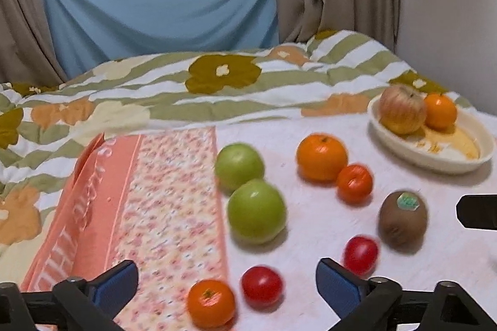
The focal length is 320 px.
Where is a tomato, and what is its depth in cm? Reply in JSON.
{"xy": [261, 287], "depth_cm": 22.5}
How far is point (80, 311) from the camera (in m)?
0.08
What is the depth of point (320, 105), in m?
0.86
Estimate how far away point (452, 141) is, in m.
0.37
